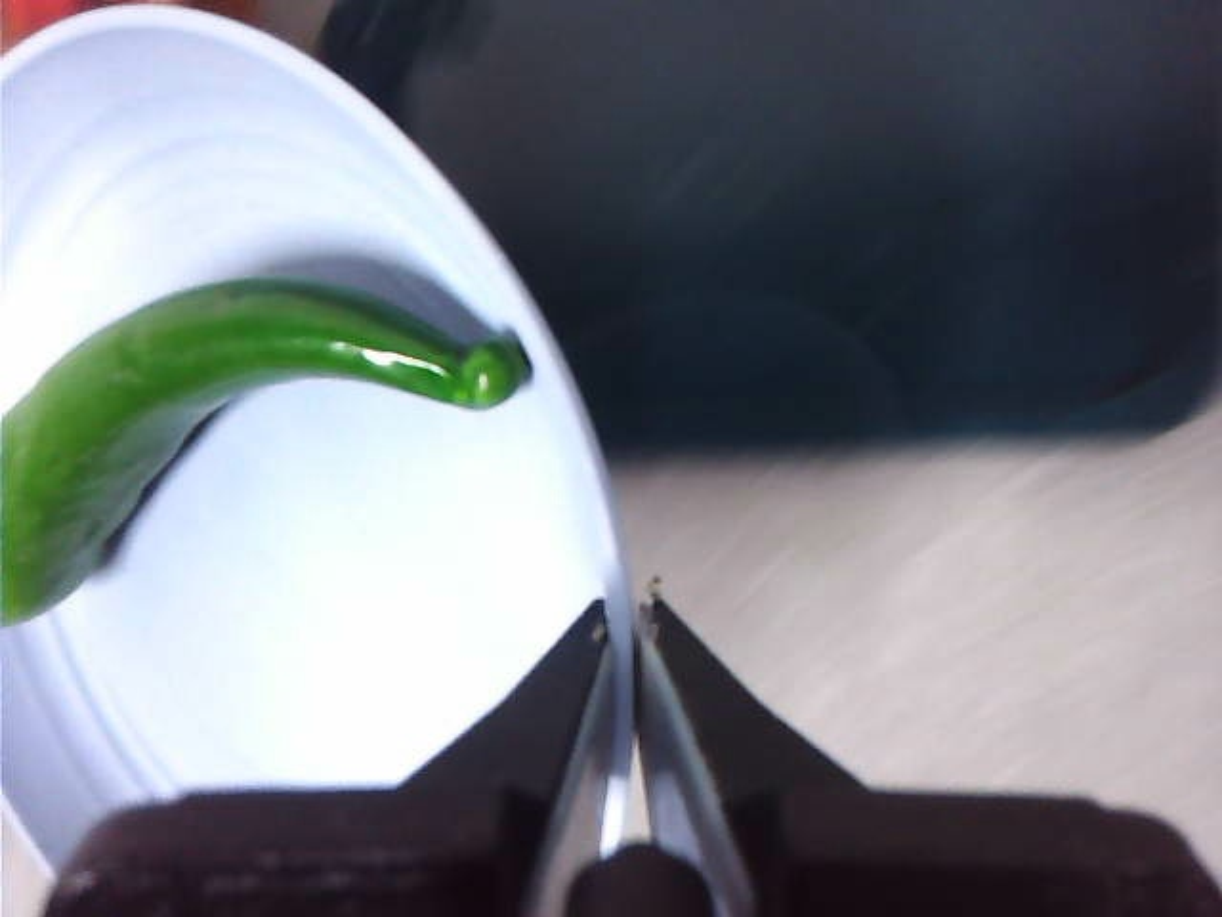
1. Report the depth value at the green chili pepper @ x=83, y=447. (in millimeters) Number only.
166
